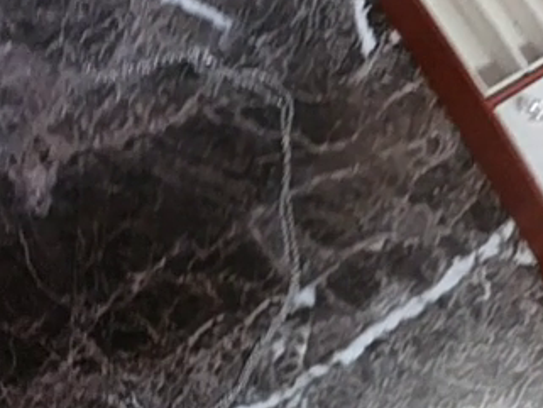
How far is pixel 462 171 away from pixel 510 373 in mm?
81

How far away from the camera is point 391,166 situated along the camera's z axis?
211 millimetres

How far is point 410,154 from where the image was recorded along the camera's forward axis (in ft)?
0.701

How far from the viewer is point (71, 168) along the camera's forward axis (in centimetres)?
18.8

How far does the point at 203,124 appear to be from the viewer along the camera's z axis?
200 millimetres

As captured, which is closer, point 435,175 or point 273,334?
point 273,334

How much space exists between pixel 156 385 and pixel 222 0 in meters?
0.139

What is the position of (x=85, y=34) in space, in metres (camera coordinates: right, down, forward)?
(-0.068, -0.060, 0.197)

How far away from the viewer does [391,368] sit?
0.196m

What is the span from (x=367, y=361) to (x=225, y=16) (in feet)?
0.444

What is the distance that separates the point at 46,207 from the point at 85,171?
18 millimetres

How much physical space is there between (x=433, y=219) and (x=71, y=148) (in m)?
0.132

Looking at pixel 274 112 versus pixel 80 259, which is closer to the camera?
pixel 80 259

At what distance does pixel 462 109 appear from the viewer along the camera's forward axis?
0.210 m

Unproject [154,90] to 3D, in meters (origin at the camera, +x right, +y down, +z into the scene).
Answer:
(-0.041, -0.039, 0.199)

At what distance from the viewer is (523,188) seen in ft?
0.663

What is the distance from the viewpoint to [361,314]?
0.651ft

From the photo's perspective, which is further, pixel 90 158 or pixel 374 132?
pixel 374 132

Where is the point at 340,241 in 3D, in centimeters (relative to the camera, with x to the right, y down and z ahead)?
(2.4, 1.3, 20.2)

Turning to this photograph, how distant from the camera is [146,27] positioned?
0.203 meters

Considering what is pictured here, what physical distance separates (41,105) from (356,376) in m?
0.143
